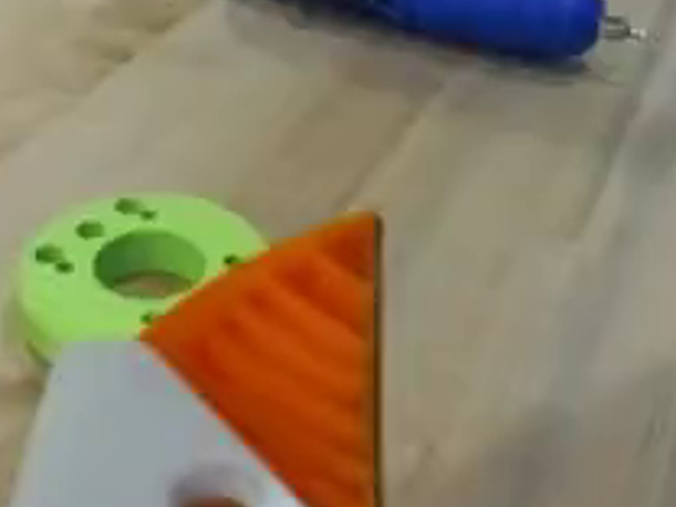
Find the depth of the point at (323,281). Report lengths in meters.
About 0.172 meters
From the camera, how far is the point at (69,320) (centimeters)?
About 38.6 centimeters
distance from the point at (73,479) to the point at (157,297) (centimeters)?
About 29.1 centimeters
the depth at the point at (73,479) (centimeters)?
About 13.3 centimeters
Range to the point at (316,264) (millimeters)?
About 174 millimeters
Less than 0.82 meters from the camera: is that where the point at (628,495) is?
Yes
